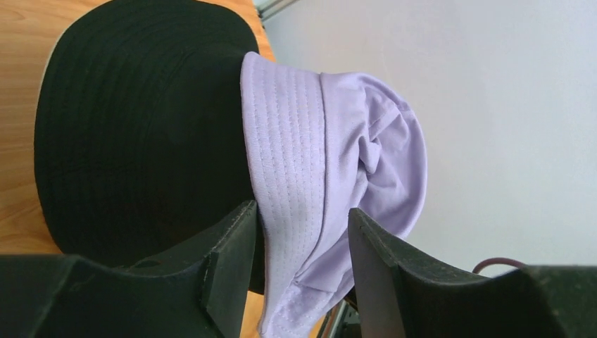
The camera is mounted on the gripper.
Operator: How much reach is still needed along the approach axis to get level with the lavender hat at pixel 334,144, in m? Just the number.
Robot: 0.052
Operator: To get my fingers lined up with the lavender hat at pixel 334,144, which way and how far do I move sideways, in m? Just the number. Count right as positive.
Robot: +0.019
